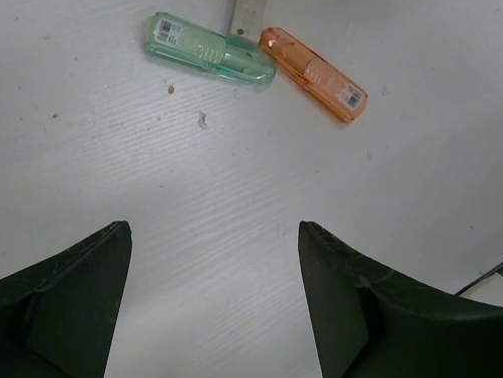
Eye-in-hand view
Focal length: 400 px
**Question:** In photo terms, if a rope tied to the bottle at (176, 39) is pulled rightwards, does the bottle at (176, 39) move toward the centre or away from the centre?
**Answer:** Toward the centre

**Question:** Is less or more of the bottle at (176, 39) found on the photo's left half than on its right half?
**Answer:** More

